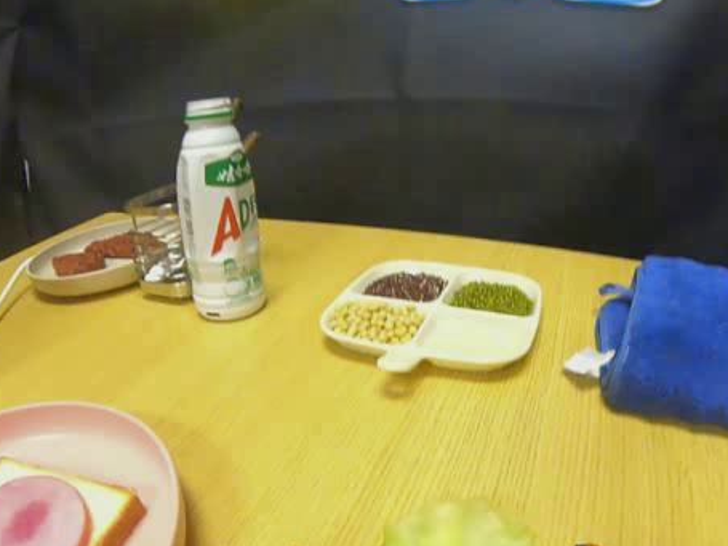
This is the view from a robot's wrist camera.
For this image, determine the depth of the point at <32, 156>.
923 mm

From the camera's point of view, which is nearer: the point at <384, 58> or the point at <666, 26>?
the point at <666, 26>

Depth estimate for the point at <464, 181>, please.
720 mm

What's the camera depth reading for the point at <701, 210>?
620 mm

What's the distance to the point at <58, 165> from the camera position?
922 mm

Can you measure the point at <464, 181> to the point at <58, 165>?
800 mm

Is the point at <541, 208> less than 500 mm from the camera?
no

